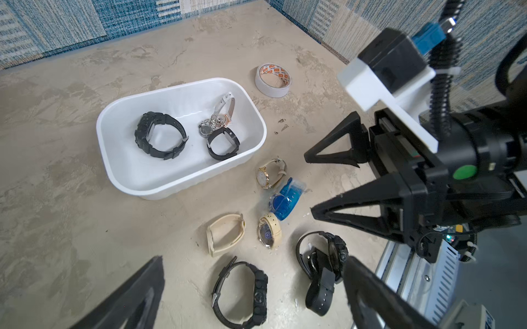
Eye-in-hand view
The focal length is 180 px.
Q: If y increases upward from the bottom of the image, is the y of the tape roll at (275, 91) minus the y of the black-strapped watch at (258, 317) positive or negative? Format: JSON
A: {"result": "positive"}
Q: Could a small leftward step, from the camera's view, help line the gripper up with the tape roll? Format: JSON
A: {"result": "no"}
